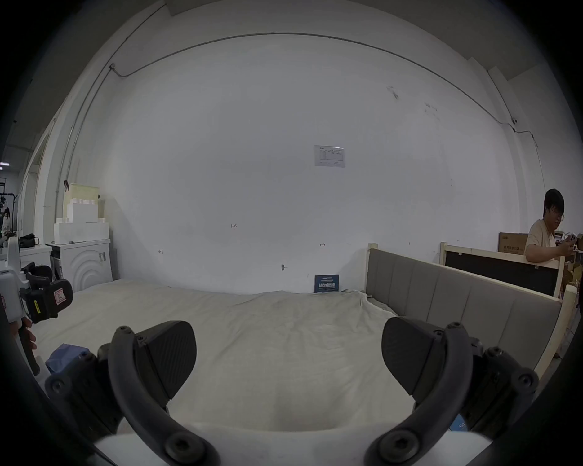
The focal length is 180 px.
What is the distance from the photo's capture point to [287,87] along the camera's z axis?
44.65 inches

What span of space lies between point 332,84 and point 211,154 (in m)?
1.184

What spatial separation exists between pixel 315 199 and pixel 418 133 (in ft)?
4.104

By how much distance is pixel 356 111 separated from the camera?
3.828 ft

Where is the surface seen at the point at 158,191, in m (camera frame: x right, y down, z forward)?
(-1.066, -0.337, 1.126)

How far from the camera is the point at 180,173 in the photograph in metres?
1.131

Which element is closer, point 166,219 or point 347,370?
point 347,370

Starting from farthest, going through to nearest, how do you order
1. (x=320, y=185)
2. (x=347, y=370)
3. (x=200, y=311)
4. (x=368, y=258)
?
(x=320, y=185)
(x=368, y=258)
(x=200, y=311)
(x=347, y=370)

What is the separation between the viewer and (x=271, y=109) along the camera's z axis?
3.739 feet

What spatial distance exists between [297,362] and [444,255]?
1.555 meters

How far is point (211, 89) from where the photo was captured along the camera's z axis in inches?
43.48

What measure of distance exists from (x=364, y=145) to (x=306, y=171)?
52.0 centimetres

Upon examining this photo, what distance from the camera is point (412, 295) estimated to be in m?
0.599

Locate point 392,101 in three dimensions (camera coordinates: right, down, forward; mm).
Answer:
(951, -1251, 1175)

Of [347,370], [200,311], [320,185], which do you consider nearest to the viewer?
[347,370]

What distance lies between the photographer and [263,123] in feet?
3.750

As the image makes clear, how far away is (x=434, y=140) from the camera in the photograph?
120.4 cm

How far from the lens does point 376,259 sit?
987 mm

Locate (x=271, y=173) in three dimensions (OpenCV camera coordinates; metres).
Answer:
(-0.135, -0.408, 1.161)

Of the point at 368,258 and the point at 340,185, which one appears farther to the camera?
the point at 340,185

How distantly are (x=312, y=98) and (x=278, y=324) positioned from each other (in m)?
1.573

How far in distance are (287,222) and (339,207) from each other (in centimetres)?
38.0

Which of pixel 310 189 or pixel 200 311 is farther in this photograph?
pixel 310 189
